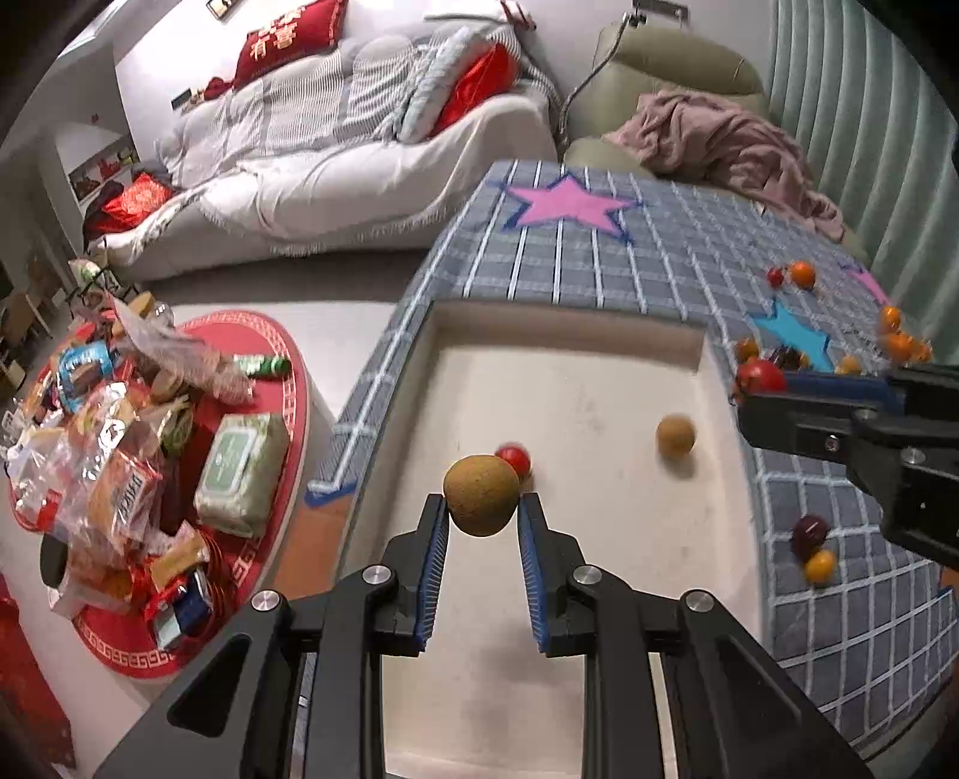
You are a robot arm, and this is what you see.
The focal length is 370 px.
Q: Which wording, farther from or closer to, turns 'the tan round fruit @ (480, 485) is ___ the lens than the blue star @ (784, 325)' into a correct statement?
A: Closer to.
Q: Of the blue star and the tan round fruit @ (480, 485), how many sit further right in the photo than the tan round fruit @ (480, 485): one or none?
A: One.
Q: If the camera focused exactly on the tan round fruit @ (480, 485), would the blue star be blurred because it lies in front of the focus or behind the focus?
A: Behind the focus.
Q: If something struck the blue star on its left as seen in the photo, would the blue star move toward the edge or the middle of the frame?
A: The edge.
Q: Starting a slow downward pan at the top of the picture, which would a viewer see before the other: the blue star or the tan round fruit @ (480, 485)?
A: The blue star.
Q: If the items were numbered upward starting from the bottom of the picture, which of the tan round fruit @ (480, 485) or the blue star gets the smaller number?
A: The tan round fruit.
